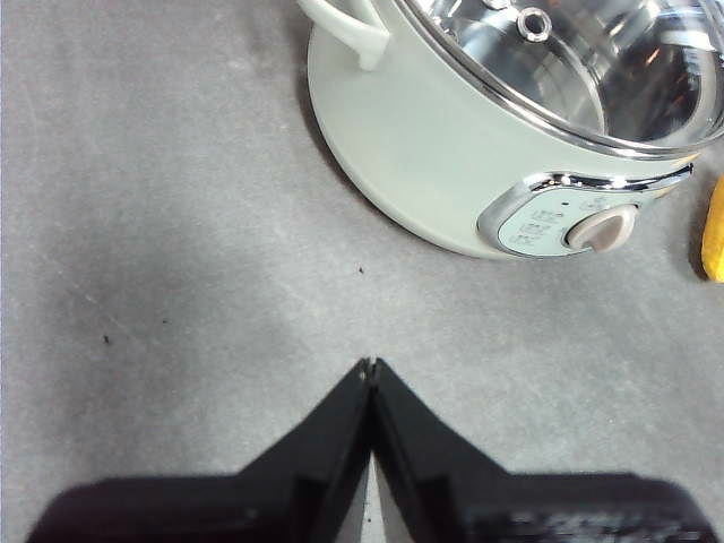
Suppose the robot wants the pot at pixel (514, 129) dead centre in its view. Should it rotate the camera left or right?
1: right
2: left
1

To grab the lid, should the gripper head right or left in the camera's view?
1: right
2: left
1

